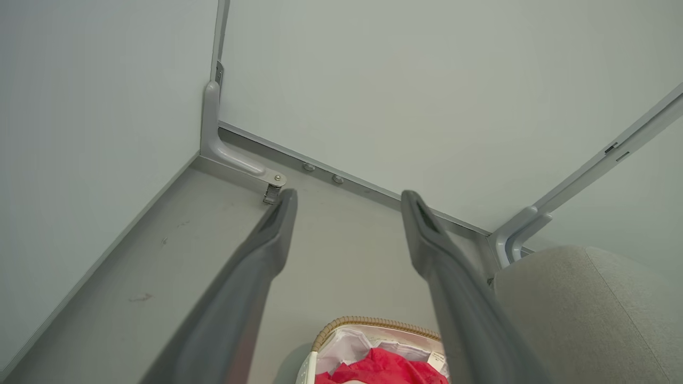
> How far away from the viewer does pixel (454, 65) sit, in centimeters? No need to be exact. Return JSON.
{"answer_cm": 55}
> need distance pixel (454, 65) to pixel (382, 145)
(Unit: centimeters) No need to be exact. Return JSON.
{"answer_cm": 25}
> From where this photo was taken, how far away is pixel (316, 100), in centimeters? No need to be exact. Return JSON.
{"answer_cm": 63}
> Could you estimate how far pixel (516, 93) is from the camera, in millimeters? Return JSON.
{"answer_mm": 572}
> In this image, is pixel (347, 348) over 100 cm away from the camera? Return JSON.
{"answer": false}
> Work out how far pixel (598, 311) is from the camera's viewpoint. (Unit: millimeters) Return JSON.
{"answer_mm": 435}
